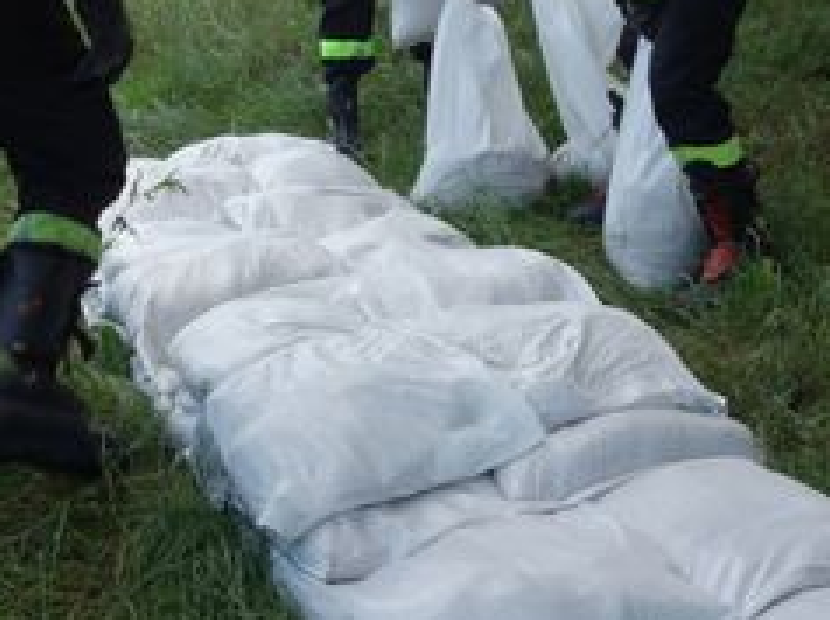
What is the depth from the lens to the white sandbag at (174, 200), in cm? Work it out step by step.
Edges: (118, 200), (247, 188)
Physical size across the line of sight ≈ 30.6 cm
Apparent size = sqrt((247 - 118)^2 + (200 - 188)^2) = 130 px
Focal length ≈ 1400 px
Distance from the camera = focal length * physical size / apparent size = 1400 * 30.6 / 130 = 329.5 cm
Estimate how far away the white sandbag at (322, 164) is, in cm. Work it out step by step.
Edges: (251, 174), (372, 176)
Physical size across the line of sight ≈ 29.1 cm
Apparent size = sqrt((372 - 251)^2 + (176 - 174)^2) = 121 px
Distance from the camera = focal length * physical size / apparent size = 1400 * 29.1 / 121 = 336.7 cm
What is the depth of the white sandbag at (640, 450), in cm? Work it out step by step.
Edges: (493, 483), (746, 426)
Physical size across the line of sight ≈ 37.6 cm
Apparent size = sqrt((746 - 493)^2 + (483 - 426)^2) = 259 px
Distance from the camera = focal length * physical size / apparent size = 1400 * 37.6 / 259 = 203.2 cm
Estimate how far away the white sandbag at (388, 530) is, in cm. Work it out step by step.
Edges: (298, 568), (494, 482)
Physical size across the line of sight ≈ 28.9 cm
Apparent size = sqrt((494 - 298)^2 + (568 - 482)^2) = 214 px
Distance from the camera = focal length * physical size / apparent size = 1400 * 28.9 / 214 = 189.1 cm
